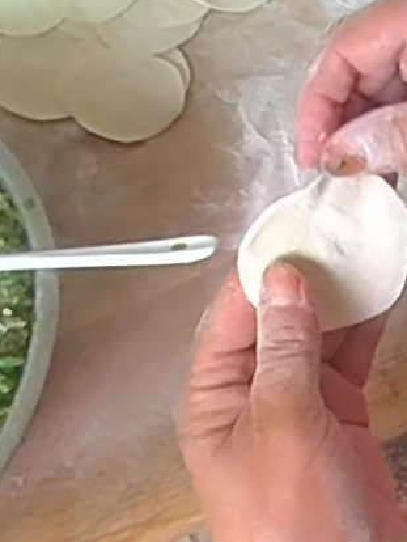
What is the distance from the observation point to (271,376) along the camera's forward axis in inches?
10.23

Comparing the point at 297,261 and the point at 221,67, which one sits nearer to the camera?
the point at 297,261

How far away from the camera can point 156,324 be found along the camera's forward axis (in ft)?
1.273

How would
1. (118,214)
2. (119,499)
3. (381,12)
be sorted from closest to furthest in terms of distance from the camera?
(381,12), (119,499), (118,214)

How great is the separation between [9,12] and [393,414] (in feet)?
0.971

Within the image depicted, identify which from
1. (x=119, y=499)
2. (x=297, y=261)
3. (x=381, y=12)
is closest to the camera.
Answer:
(x=381, y=12)

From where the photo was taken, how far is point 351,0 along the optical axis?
1.468 feet

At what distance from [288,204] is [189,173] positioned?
15.7 centimetres

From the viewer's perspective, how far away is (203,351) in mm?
275

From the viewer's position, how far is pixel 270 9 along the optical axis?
1.475ft

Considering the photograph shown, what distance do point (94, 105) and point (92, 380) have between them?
14.5cm

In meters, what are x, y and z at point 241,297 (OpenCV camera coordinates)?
(0.013, 0.009, 0.275)

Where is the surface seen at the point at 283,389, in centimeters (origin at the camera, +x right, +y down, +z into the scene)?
(2.4, 3.6, 25.5)

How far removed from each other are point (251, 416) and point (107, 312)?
149 millimetres

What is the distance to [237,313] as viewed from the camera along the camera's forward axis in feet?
0.902

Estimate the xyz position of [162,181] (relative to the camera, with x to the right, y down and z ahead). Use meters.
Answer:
(-0.020, -0.045, 0.416)

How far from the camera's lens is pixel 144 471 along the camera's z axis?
0.358m

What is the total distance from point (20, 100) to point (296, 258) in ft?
0.738

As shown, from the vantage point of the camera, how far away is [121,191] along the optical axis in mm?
416

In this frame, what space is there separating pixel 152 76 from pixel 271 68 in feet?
0.207

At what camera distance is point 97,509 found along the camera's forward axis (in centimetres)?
35.4

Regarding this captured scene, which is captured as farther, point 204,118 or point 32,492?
point 204,118

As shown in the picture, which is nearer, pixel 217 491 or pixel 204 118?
pixel 217 491
